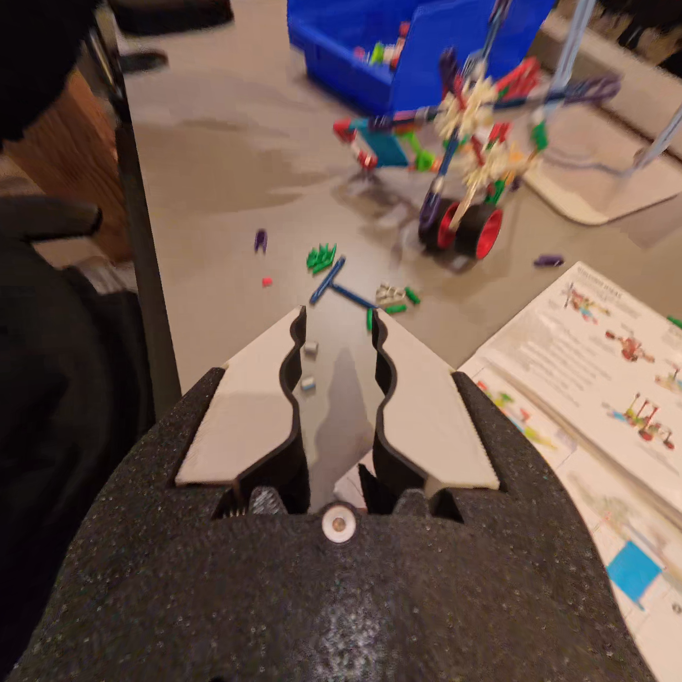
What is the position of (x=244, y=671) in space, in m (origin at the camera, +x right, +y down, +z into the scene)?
(-0.012, 0.042, 0.037)

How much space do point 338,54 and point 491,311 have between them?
0.36m

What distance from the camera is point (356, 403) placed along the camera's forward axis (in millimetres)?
205

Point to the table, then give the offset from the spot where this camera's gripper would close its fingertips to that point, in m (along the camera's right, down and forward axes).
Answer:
[221,166], offset (-0.134, -0.181, 0.168)

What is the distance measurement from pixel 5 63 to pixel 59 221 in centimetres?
22.4

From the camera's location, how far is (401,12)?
450 millimetres

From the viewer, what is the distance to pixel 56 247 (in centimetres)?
123.5

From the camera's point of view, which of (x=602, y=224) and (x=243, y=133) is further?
(x=243, y=133)

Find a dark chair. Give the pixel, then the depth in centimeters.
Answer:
(55, 332), 22.8 centimeters

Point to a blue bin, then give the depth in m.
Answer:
(350, 55), 0.333 m

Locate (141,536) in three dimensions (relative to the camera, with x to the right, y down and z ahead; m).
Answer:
(-0.037, 0.036, 0.053)

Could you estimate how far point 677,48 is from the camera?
1.49 metres

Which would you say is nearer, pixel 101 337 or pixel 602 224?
pixel 101 337

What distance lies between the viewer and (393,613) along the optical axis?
1.63 inches

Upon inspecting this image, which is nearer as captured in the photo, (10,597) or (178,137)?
(10,597)

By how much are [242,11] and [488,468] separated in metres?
0.79

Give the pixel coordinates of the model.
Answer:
(472, 155)

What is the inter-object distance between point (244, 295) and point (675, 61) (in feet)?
7.76

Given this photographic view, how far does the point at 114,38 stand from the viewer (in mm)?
462

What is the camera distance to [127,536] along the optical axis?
2.08 inches

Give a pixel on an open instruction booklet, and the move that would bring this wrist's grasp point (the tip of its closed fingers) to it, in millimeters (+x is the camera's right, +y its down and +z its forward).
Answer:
(590, 406), offset (166, 58, 39)

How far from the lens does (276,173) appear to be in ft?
1.04
